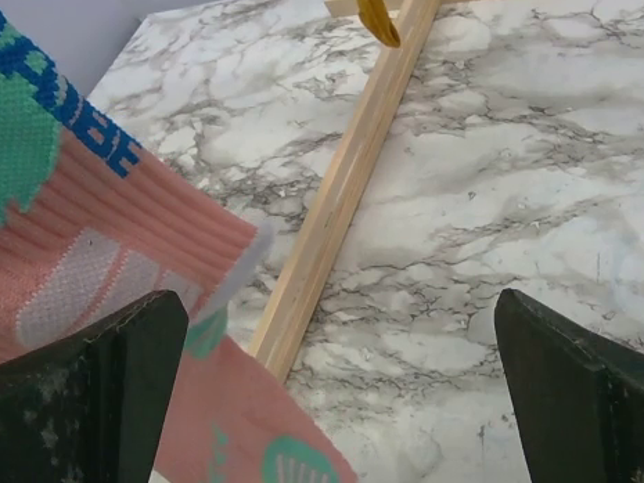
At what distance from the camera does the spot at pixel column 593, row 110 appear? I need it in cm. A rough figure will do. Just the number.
40
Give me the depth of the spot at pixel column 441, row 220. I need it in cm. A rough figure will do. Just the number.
42
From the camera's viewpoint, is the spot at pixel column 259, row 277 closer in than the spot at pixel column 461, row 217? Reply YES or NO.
NO
